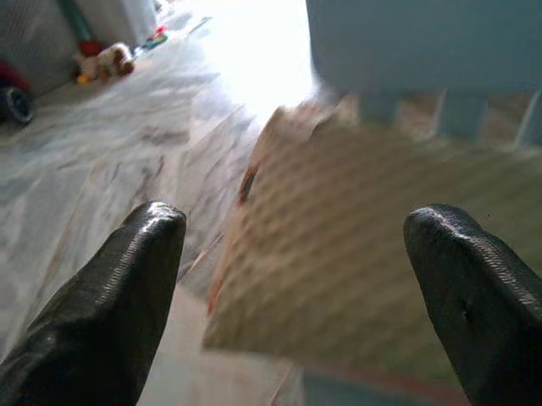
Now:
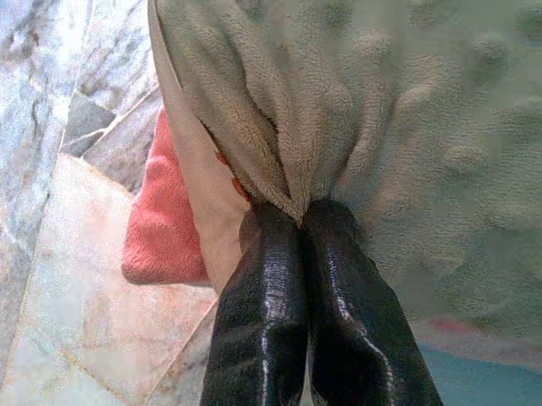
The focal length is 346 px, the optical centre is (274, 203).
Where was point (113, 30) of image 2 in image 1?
[196, 192]
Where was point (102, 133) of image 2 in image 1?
[192, 264]
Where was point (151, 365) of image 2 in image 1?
out of view
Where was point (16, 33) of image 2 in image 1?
[134, 199]
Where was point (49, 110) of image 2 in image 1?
hidden
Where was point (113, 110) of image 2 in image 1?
[198, 247]
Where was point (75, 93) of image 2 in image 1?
hidden
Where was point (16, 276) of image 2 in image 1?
hidden
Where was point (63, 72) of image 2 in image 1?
hidden
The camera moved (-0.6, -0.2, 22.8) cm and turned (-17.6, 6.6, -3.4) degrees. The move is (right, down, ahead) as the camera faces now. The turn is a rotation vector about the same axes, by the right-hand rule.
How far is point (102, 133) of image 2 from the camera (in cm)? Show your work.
In image 1: (192, 264)
Lens distortion: small
Without the rotation = (192, 264) rotated by (17.6, -6.6, 3.4) degrees = (148, 151)
Disparity in x = 148 - 102 = 46 px
Pixels from centre = 148 - 274 = -126 px
Depth = (focal length * move right - pixels from centre * move ahead) / disparity = (346 * (-0.6) - (-126) * 22.8) / 46 = (-207.6 - (-2872.8)) / 46 = 2665.2 / 46 = 57.9 cm
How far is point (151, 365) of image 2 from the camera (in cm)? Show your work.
In image 1: out of view, so can't triangulate
Depth ≈ 43.8 cm
